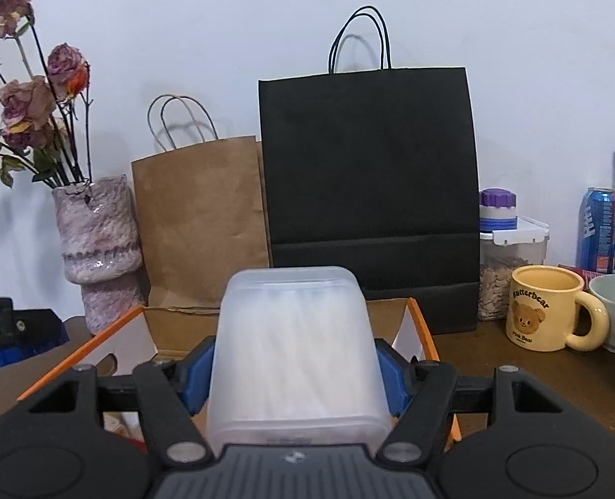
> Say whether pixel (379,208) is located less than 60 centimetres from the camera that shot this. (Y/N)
Y.
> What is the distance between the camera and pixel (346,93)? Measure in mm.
401 millimetres.
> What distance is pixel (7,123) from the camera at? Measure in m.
0.331 metres.
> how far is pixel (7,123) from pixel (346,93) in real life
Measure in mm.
435 millimetres.
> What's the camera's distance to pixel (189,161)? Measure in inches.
19.2 inches.
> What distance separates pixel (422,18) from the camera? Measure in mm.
459 millimetres.
